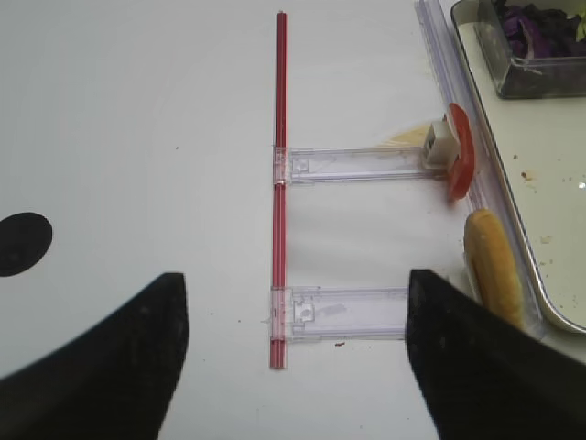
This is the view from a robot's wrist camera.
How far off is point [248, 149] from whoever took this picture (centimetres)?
42.5 centimetres
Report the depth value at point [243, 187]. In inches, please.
15.8 inches
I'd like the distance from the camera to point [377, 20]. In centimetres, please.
51.9 centimetres
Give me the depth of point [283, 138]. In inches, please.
16.9 inches
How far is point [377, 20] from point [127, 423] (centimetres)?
51.7 centimetres
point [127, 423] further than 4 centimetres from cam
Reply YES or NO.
YES
